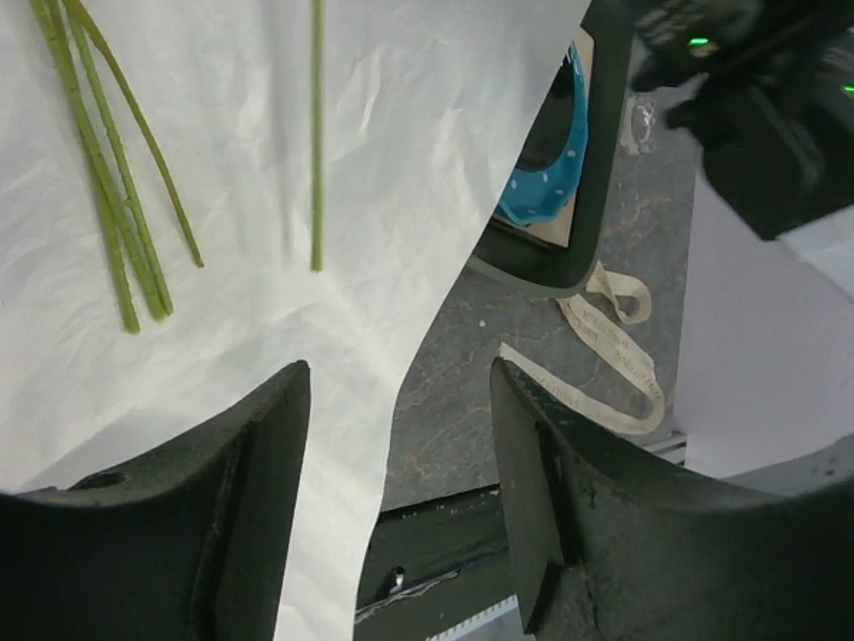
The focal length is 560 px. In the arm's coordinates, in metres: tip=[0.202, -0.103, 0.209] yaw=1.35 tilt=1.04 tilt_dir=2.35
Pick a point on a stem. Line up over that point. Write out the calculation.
Stem: at (74, 6)
Going straight down, the gripper lands at: (146, 319)
Gap right in the picture ≈ -0.030 m
Gap up in the picture ≈ 0.152 m
Picture right, in the arm's axes = (cos(yaw), sin(yaw)) = (cos(1.35), sin(1.35)) = (0.219, 0.976)
Picture up, in the arm's axes = (-sin(yaw), cos(yaw)) = (-0.976, 0.219)
Move = gap right * picture right + gap up * picture up = -0.030 * (0.219, 0.976) + 0.152 * (-0.976, 0.219) = (-0.155, 0.004) m
Target = tip + move = (0.202, -0.103) + (-0.155, 0.004) = (0.047, -0.099) m
Length of the move = sqrt((-0.155)^2 + 0.004^2) = 0.155 m
Lined up before moving (within 0.02 m)? 0.155 >= 0.02, so no
